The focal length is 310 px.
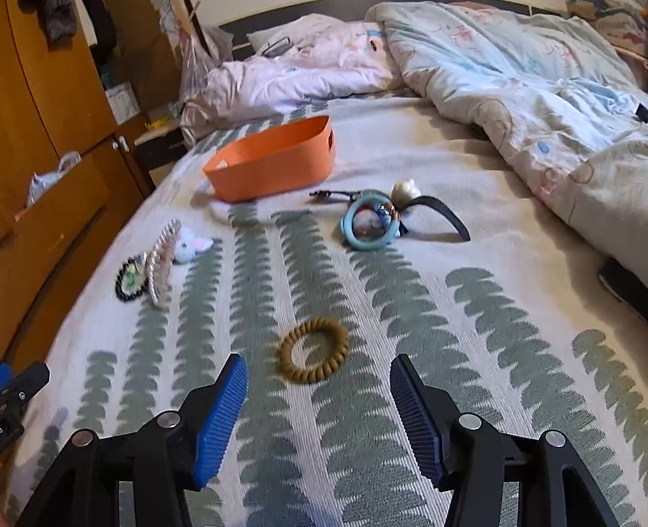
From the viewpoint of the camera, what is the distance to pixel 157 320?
300 millimetres

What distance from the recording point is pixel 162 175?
1475mm

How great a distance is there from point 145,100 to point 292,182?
1.70 meters

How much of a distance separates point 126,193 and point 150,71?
0.74 meters

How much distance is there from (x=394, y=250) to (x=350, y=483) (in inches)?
8.09

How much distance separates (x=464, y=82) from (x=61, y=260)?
1.29m

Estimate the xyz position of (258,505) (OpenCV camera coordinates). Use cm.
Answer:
(-4.0, 14.9, 14.8)

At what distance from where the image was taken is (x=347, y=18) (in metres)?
1.14

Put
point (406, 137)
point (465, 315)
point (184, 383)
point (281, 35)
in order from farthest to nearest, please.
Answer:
point (281, 35), point (406, 137), point (184, 383), point (465, 315)

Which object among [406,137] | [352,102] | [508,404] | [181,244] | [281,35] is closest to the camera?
[508,404]

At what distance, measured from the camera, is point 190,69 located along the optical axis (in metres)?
1.06

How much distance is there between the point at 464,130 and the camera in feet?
1.68

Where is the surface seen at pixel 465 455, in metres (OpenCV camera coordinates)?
(0.036, 0.047, 0.061)

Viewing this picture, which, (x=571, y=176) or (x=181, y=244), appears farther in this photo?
(x=181, y=244)

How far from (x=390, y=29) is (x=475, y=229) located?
0.93 m

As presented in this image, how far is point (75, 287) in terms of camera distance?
85.7cm

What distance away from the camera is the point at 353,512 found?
133 millimetres

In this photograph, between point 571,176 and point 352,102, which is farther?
point 352,102

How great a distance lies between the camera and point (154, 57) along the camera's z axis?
1.27 m

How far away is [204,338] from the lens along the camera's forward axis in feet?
0.88

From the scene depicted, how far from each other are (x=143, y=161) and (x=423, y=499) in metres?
1.78

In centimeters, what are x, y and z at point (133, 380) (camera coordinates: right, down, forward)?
(-18.4, 11.0, 24.4)

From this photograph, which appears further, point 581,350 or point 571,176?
point 571,176
